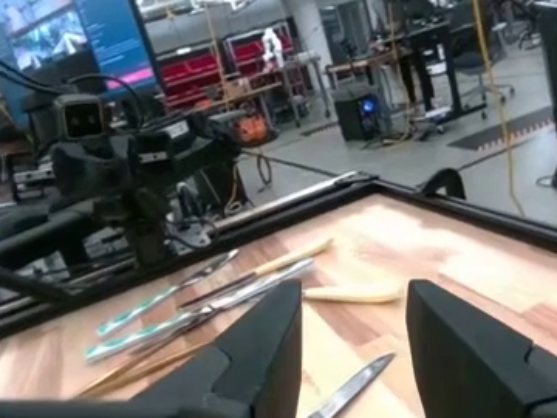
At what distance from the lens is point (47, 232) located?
1036mm

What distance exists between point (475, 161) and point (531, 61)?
2.573 meters

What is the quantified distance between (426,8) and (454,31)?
1.050 ft

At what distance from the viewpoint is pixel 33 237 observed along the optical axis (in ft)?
3.343

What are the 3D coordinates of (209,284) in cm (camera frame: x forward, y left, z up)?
(66.6, 8.9, -9.9)

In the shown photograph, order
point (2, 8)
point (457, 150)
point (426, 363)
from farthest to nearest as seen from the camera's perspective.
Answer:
point (457, 150), point (2, 8), point (426, 363)

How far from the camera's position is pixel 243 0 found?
16.543 feet

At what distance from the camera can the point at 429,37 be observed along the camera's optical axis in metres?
4.264

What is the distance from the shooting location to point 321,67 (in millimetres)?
5145

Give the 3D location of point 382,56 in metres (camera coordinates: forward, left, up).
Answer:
(4.380, -0.924, 1.339)

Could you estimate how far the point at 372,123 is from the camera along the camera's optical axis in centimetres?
476.9

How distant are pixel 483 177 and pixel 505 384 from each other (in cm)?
329.8

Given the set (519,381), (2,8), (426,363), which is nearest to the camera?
(519,381)

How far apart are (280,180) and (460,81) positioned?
92.13 inches

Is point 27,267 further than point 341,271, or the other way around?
point 27,267

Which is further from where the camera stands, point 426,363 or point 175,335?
point 175,335

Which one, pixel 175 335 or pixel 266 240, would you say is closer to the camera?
pixel 175 335

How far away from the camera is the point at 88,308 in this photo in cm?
70.7

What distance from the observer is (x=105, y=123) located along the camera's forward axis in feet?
2.036

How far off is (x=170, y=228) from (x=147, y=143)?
0.220 metres

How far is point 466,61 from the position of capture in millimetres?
4555

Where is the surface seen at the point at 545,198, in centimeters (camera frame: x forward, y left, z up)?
(254.2, -140.1, 5.2)
